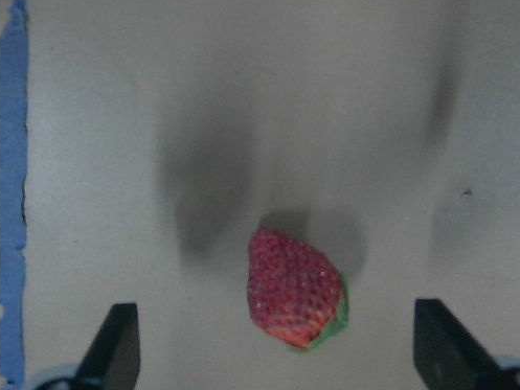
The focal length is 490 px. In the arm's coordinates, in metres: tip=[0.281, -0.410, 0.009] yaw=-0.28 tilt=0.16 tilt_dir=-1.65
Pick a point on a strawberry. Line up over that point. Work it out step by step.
Strawberry: at (296, 291)
Going straight down, the gripper lands at: (273, 315)
Offset right in the image ≈ 0.006 m
Offset up in the image ≈ 0.016 m
Image right, in the arm's axes = (cos(yaw), sin(yaw)) = (cos(-0.28), sin(-0.28)) = (0.961, -0.276)
Image up, in the arm's axes = (-sin(yaw), cos(yaw)) = (0.276, 0.961)
Move = offset right * image right + offset up * image up = 0.006 * (0.961, -0.276) + 0.016 * (0.276, 0.961) = (0.010, 0.014) m
Goal = tip + move = (0.281, -0.410) + (0.010, 0.014) = (0.291, -0.396) m
Length of the move = sqrt(0.010^2 + 0.014^2) = 0.017 m
Lined up before moving (within 0.02 m)? 0.017 < 0.02, so yes
